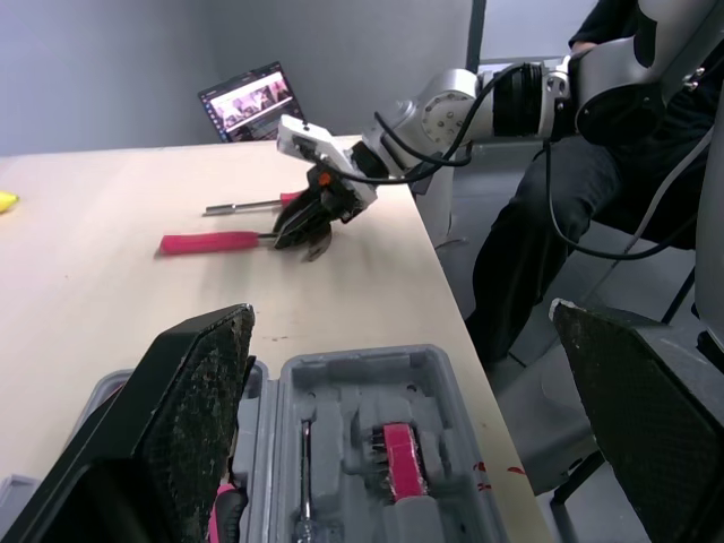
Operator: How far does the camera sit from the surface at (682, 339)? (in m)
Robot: Roughly 0.073 meters.
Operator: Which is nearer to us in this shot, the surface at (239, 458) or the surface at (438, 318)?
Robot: The surface at (239, 458).
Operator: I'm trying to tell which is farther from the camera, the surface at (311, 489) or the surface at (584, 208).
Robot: The surface at (584, 208).
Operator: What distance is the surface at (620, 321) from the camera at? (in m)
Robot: Roughly 0.081 meters.
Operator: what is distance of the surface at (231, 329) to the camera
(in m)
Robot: Roughly 0.089 meters.
